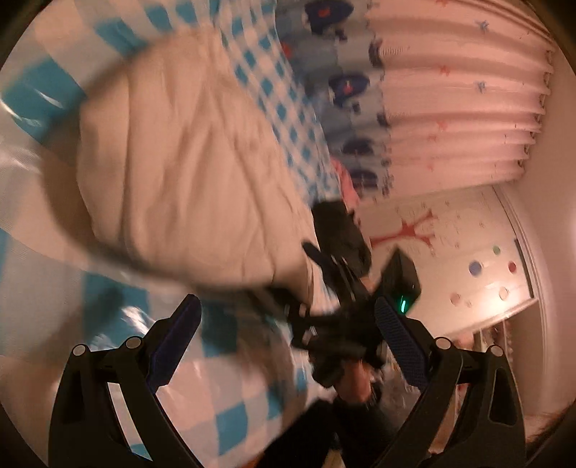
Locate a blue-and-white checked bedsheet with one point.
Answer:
[230,407]

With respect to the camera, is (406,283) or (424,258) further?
(424,258)

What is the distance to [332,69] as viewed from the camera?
2.690 ft

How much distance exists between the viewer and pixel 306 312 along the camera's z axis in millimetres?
212

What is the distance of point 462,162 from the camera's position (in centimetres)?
121.6

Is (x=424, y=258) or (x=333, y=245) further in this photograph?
(x=424, y=258)

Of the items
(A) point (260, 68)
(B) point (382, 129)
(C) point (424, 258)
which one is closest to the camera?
(A) point (260, 68)

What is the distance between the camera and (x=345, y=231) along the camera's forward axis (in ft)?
2.972

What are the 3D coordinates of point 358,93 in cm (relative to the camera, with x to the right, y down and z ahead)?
(36.8, -71.6, 90.8)

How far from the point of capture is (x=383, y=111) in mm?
1001

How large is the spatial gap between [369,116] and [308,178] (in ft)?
2.016

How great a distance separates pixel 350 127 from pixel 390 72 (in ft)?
1.376

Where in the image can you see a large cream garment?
(187, 173)

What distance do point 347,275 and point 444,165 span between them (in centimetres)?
157.5

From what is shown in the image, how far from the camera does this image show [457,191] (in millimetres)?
1648

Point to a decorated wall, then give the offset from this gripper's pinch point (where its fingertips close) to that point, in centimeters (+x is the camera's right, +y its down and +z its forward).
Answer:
(450, 245), offset (143.4, 5.2, 141.2)

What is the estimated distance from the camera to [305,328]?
20.1 cm

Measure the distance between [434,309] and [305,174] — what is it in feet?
4.913

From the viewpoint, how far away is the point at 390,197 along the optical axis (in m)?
1.750

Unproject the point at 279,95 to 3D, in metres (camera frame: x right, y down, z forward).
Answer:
(-0.018, -0.443, 0.607)
